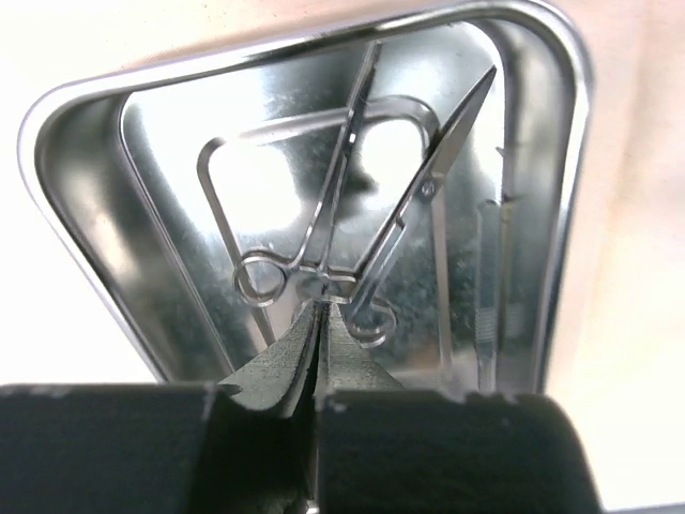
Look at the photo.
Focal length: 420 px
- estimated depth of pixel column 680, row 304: 0.207m
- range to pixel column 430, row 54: 0.141m
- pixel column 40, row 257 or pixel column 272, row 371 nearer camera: pixel column 272, row 371
